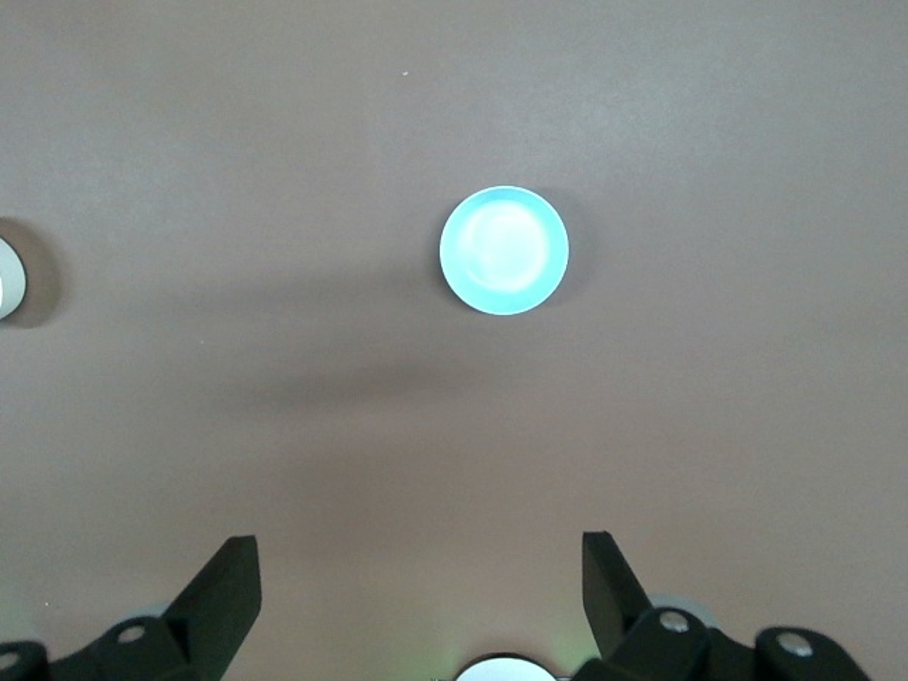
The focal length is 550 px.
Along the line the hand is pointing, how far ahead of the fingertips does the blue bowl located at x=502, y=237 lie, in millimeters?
399 mm.
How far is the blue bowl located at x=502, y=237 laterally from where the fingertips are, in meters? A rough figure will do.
0.06 m to the right.
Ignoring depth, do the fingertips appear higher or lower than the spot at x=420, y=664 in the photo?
Higher.
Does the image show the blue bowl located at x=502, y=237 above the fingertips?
Yes.
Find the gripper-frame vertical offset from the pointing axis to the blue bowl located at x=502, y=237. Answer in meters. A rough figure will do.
0.12 m up.
